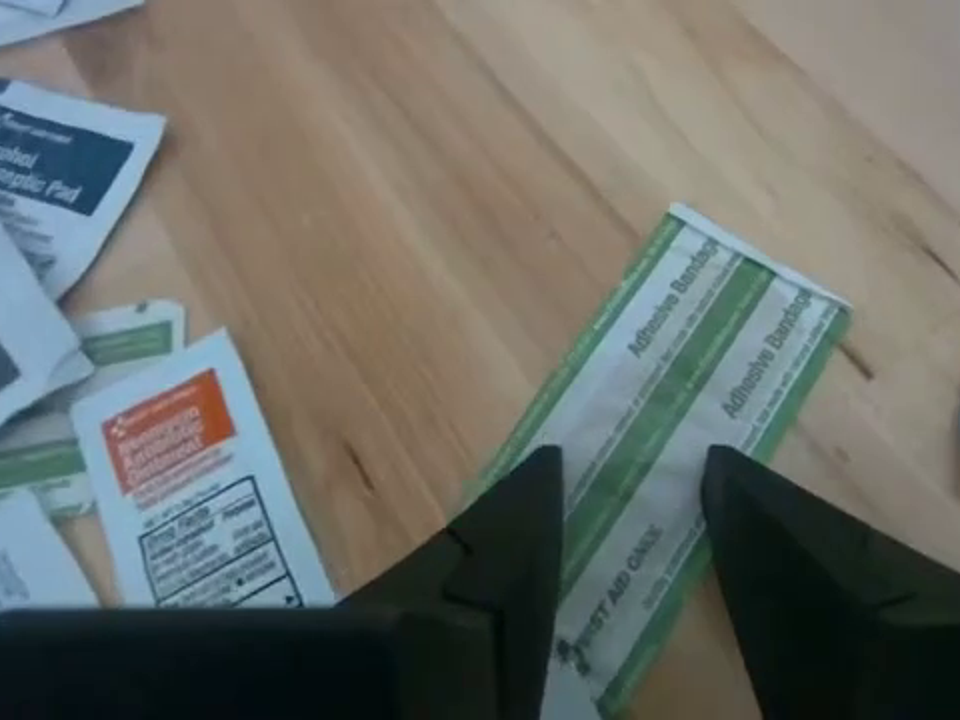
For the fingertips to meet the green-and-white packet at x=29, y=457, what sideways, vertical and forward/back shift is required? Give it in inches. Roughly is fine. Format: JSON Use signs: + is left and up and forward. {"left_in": 3, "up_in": 1, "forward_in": -1}
